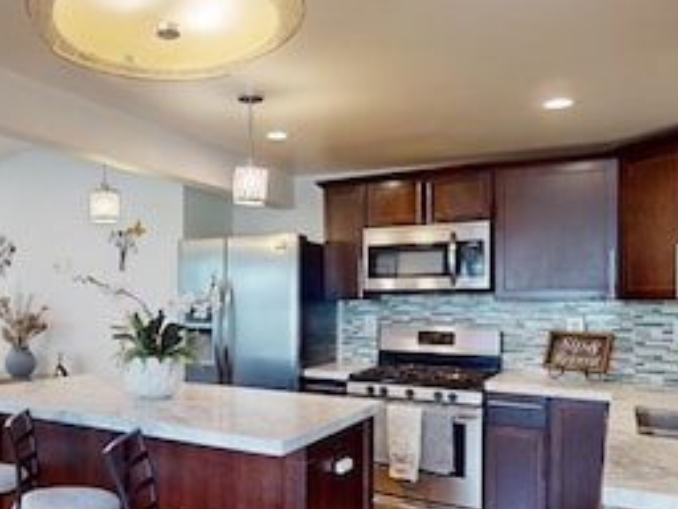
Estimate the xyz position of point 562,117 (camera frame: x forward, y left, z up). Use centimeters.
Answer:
(394, -110, 69)

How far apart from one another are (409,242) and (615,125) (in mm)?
1284

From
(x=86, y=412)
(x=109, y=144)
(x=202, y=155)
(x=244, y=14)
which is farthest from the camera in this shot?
(x=202, y=155)

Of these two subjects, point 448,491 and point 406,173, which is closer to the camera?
point 448,491

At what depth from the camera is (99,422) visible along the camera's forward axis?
244 centimetres

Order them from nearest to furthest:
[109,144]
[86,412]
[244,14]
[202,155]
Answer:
[244,14]
[86,412]
[109,144]
[202,155]

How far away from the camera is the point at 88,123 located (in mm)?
3292

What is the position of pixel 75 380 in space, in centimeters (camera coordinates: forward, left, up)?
(334, 138, -65)

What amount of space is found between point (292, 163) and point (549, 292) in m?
1.88

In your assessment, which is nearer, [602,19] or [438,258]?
[602,19]

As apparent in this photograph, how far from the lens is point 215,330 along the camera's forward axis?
4423 millimetres

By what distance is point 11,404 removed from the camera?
2648mm

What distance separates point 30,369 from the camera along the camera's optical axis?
4.96 meters

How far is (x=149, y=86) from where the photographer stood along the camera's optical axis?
3.12m

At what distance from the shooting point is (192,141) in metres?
4.15

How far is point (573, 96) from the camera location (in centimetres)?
355

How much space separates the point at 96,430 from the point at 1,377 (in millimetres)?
2901

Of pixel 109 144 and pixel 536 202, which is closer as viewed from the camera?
pixel 109 144

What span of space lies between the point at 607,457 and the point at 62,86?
261 cm

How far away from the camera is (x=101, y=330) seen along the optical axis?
4964 millimetres

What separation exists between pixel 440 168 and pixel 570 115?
0.90m

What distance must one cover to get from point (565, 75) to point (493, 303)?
73.4 inches

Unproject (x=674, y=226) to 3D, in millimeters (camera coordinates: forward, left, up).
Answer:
(4095, -1703, 128)
